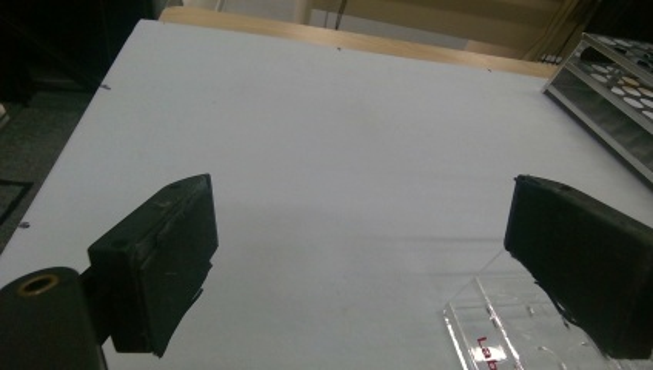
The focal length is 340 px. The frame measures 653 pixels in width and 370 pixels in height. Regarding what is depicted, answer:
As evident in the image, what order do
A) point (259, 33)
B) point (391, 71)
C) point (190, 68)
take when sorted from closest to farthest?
point (190, 68) < point (391, 71) < point (259, 33)

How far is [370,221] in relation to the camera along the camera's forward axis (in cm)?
20.8

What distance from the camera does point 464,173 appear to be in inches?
10.40

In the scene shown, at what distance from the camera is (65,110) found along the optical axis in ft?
3.652

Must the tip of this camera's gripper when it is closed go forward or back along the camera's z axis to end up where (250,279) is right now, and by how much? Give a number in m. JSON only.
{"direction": "forward", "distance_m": 0.053}

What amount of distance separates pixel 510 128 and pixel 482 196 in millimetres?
124

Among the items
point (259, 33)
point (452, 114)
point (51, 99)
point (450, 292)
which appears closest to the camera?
point (450, 292)

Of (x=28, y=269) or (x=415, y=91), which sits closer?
(x=28, y=269)

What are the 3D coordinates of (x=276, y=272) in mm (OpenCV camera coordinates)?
(-25, 44, 171)

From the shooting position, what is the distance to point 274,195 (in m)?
0.206

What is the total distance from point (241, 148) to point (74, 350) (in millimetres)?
187

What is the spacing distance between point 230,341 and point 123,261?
0.100 metres

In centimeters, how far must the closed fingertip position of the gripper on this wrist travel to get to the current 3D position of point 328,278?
7.9

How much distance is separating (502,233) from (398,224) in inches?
3.01

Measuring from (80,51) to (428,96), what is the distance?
1.201 metres

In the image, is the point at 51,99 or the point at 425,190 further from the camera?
the point at 51,99

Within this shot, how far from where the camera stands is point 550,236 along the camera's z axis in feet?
0.277

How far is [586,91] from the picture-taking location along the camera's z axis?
0.364m

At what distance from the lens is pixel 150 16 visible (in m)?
1.186

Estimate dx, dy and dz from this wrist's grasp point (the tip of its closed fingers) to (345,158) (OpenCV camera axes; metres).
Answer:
(0.004, -0.022, 0.134)

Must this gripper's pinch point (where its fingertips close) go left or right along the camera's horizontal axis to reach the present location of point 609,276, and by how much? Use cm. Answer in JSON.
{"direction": "right", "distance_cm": 4.9}

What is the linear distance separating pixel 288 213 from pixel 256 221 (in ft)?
0.064

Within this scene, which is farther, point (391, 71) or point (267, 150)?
point (391, 71)

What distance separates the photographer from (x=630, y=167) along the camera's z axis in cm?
32.7

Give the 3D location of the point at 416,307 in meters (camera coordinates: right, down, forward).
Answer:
(0.047, 0.064, 0.174)

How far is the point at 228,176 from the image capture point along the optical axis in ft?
0.681

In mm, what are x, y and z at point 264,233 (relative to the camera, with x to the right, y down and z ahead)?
(-34, 27, 185)
